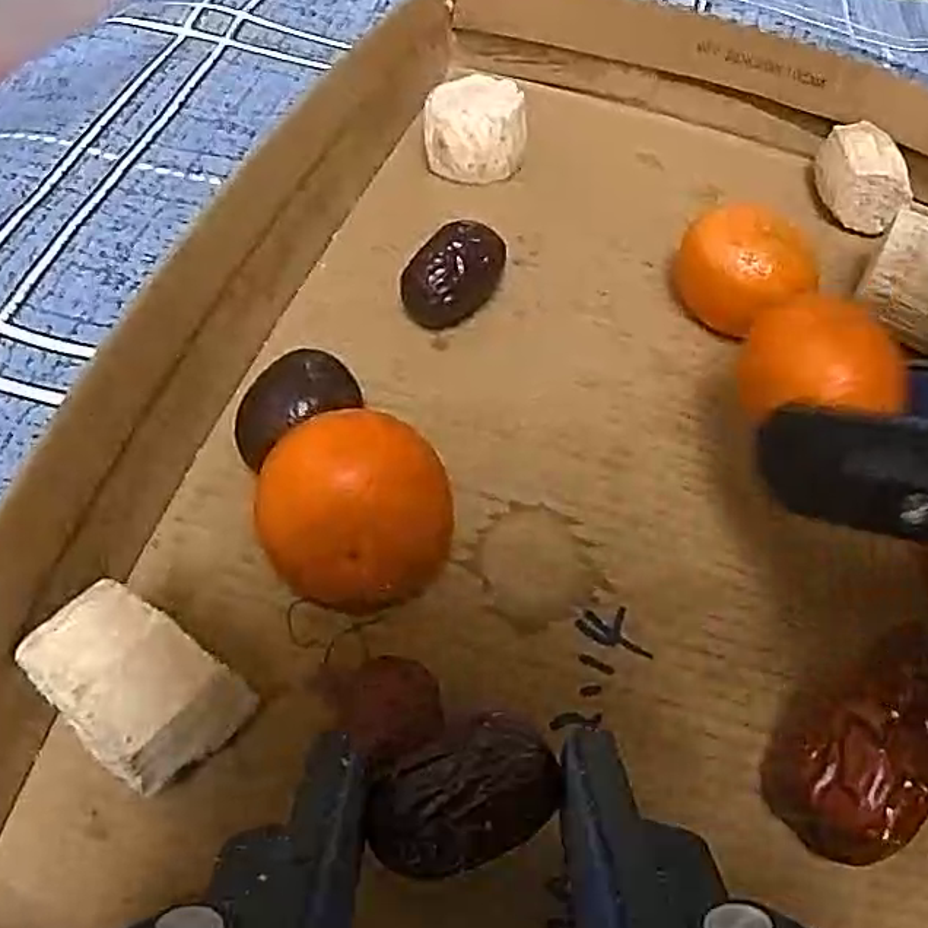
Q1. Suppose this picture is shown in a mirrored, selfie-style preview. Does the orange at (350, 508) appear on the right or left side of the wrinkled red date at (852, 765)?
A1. Right

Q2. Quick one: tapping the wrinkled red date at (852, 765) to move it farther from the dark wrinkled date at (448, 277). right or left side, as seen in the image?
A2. Left

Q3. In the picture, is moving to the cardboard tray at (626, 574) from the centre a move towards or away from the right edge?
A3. Towards

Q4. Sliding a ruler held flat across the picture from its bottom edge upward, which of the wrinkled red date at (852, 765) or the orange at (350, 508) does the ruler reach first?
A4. The wrinkled red date

